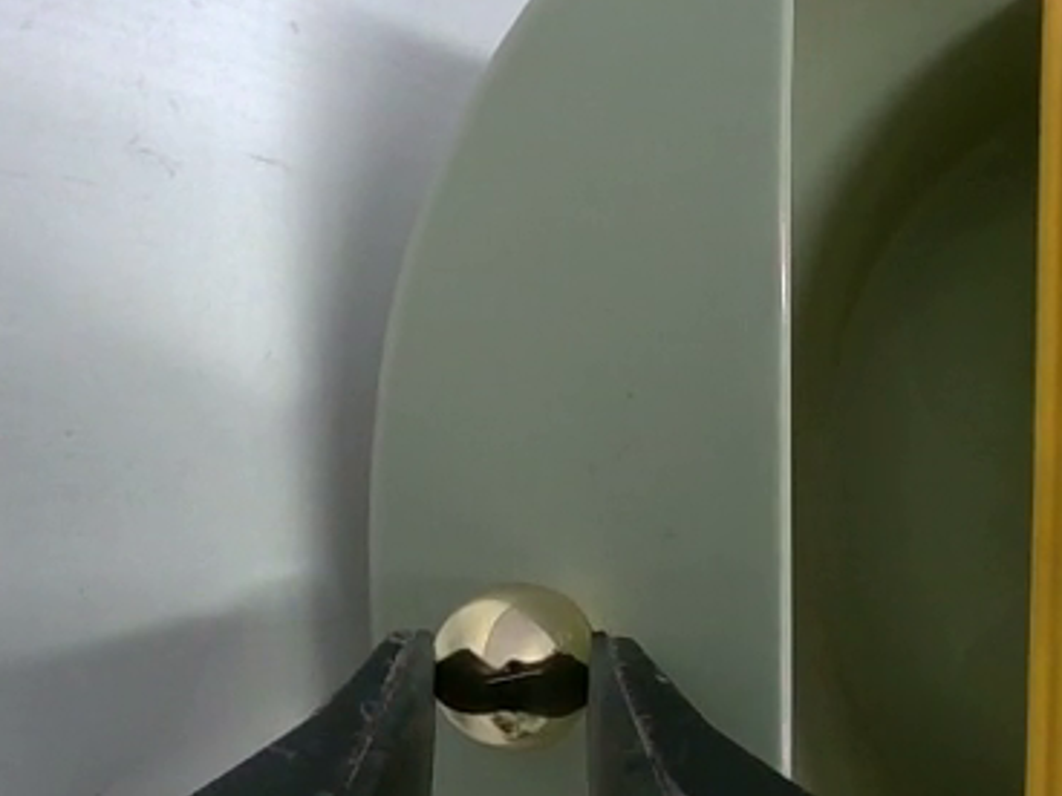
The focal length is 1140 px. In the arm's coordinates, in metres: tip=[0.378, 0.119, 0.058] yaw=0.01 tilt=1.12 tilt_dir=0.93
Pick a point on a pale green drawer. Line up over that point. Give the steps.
Pale green drawer: at (604, 333)
Spot straight below the gripper: (506, 659)
Offset right in the image ≈ 0.007 m
Offset up in the image ≈ 0.043 m
Image right, in the arm's axes = (cos(yaw), sin(yaw)) = (cos(0.01), sin(0.01)) = (1.000, 0.010)
Image up, in the arm's axes = (-sin(yaw), cos(yaw)) = (-0.010, 1.000)
Move = offset right * image right + offset up * image up = 0.007 * (1.000, 0.010) + 0.043 * (-0.010, 1.000) = (0.007, 0.043) m
Goal = tip + move = (0.378, 0.119) + (0.007, 0.043) = (0.385, 0.162) m
Distance to move = sqrt(0.007^2 + 0.043^2) = 0.044 m
Already lined up (within 0.02 m)? 0.044 >= 0.02, so no
